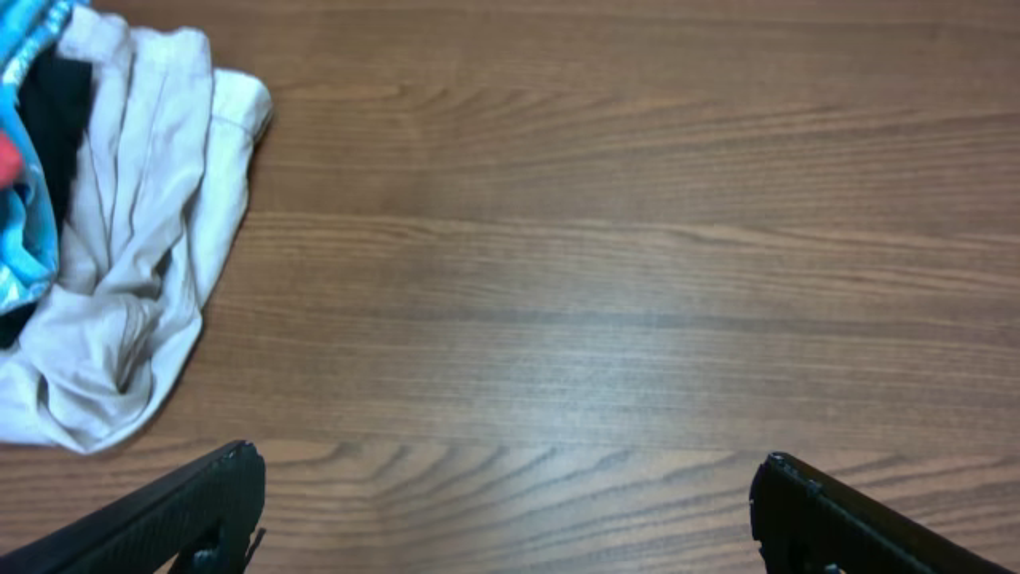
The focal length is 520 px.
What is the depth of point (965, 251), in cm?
39.0
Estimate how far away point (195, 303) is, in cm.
33.4
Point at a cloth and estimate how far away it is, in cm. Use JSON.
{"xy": [90, 372], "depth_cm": 27.2}
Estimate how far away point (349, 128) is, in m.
0.407
